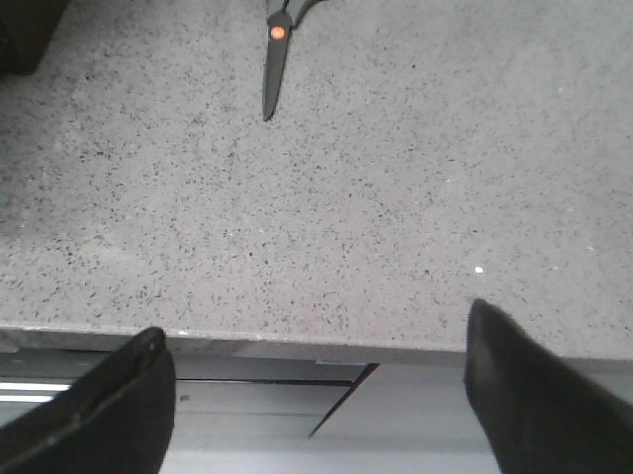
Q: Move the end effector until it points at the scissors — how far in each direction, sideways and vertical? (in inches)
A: Left: 1.0 in / up: 3.4 in.
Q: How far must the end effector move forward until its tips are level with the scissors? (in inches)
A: 12.0 in.
